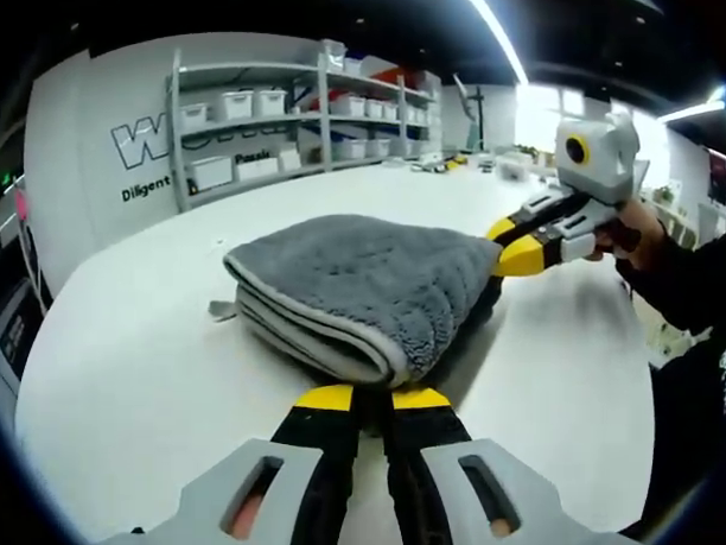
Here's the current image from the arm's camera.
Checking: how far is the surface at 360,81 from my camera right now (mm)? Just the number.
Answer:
2384
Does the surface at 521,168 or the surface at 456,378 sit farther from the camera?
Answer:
surface at 521,168
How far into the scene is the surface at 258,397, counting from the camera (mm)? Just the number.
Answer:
137
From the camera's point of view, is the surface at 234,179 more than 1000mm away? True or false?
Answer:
true
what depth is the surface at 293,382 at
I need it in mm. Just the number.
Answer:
149
